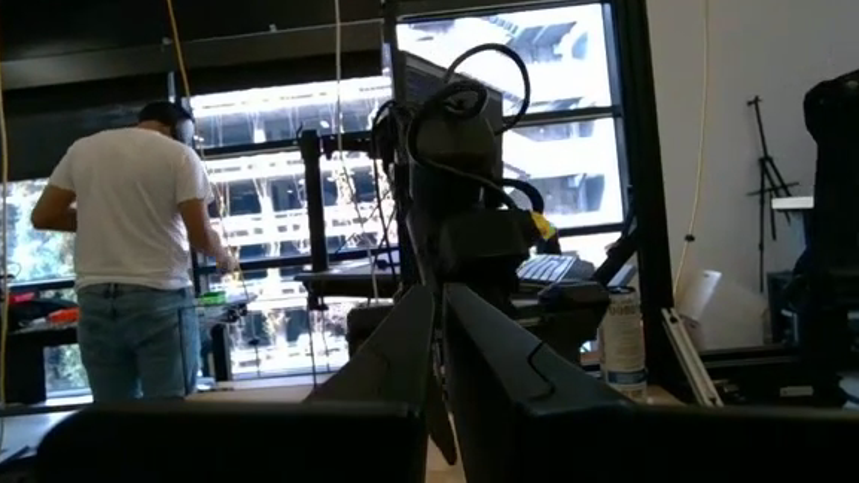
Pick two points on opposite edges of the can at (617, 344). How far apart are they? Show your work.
Physical span ≈ 5.6 cm
Opposite edges: (599, 346), (643, 342)
Span in the image = sqrt((643 - 599)^2 + (346 - 342)^2) = 44 px
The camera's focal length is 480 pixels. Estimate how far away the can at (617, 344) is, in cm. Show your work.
Distance from the camera = focal length * physical span / span in the image = 480 * 5.6 / 44 = 61.1 cm
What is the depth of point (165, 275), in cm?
153.2
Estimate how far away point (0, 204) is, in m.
3.15
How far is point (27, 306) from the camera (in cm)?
226.5
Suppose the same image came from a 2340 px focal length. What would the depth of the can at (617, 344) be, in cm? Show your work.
Distance from the camera = focal length * physical span / span in the image = 2340 * 5.6 / 44 = 297.8 cm
